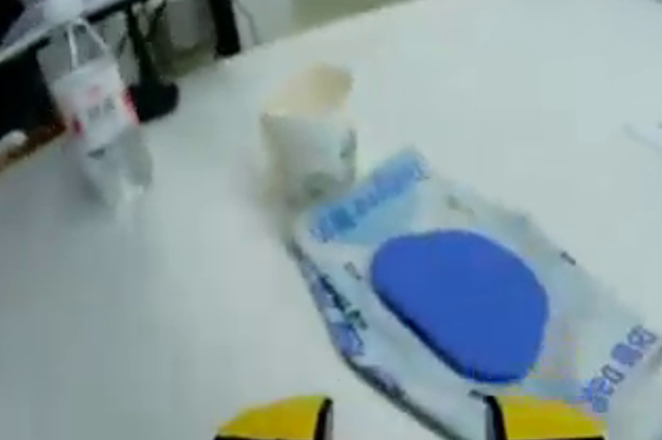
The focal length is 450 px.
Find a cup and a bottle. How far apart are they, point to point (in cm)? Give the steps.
Cup: at (304, 121), depth ~ 24.8 cm
Bottle: at (93, 104), depth ~ 26.3 cm
Gap in the image plane ~ 16.7 cm
Depth gap = 26.3 - 24.8 = 1.5 cm
Total distance = sqrt(gap in the image plane**2 + depth gap**2) = sqrt(16.7**2 + 1.5**2) = 16.8 cm
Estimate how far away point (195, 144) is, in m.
0.387
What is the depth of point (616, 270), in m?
0.246
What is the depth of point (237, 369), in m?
0.211
